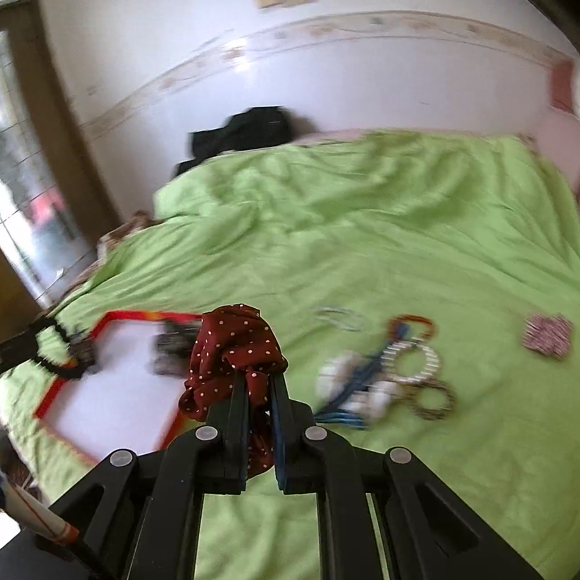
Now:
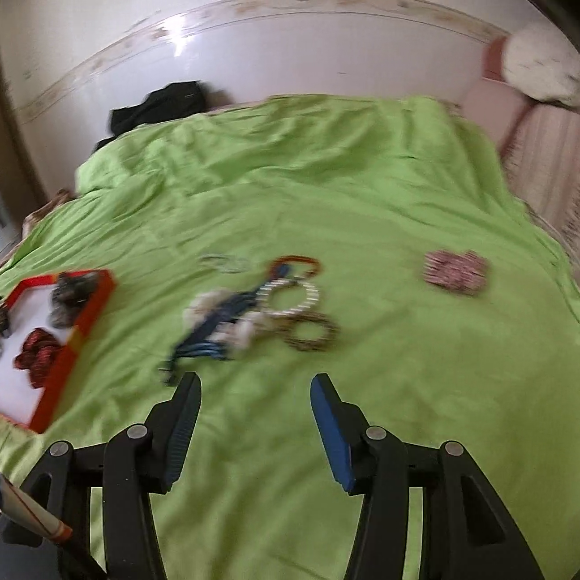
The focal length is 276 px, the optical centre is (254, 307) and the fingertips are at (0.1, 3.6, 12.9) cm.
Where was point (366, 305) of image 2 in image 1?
[477, 372]
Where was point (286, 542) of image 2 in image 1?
out of view
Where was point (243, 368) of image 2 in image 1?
[375, 437]
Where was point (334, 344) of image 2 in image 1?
[453, 413]
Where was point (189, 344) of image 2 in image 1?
[326, 412]
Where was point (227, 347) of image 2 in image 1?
[363, 417]
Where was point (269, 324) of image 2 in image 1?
[400, 393]
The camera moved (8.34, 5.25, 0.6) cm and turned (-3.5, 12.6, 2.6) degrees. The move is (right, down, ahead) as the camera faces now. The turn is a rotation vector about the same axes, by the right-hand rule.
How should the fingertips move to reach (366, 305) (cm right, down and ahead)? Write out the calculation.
In image 1: (477, 372)
Lens distortion: too large to triangulate
Depth by eye ≈ 29.4 cm
Right of the camera ≈ 12.7 cm
Down from the camera ≈ -0.2 cm
Offset = (right, down, depth) − fingertips = (12.7, -0.2, 29.4) − (0.1, 3.6, 12.9) = (12.6, -3.8, 16.5) cm
Is that point where the fingertips would close? no
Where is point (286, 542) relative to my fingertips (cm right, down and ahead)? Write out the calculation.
In image 1: out of view, so can't triangulate
Depth by eye ≈ 14.3 cm
Right of the camera ≈ 2.3 cm
Down from the camera ≈ 16.9 cm
Offset = (right, down, depth) − fingertips = (2.3, 16.9, 14.3) − (0.1, 3.6, 12.9) = (2.2, 13.3, 1.4) cm
Is that point where the fingertips would close? no
